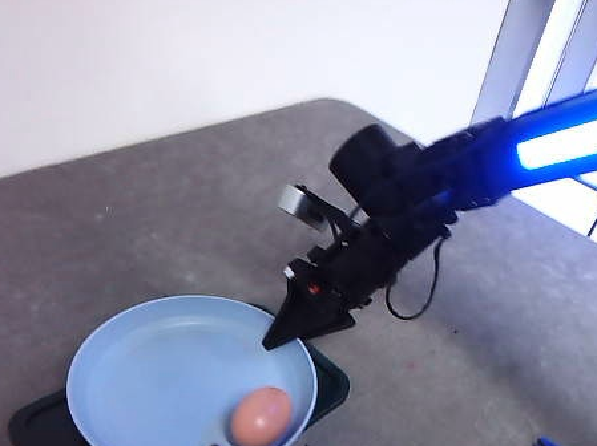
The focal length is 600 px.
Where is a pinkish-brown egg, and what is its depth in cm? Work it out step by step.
Location: (262, 413)
Edges: (232, 418), (290, 418)
Span in pixels = 290 − 232 = 58 px
True span ≈ 5.0 cm
Distance = focal length × true span ÷ span in pixels = 600 × 5.0 ÷ 58 = 51.7 cm
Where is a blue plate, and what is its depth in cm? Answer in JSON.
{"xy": [160, 376], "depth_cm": 57.4}
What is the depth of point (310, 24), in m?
1.040
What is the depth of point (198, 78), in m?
0.919
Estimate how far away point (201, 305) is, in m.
0.624
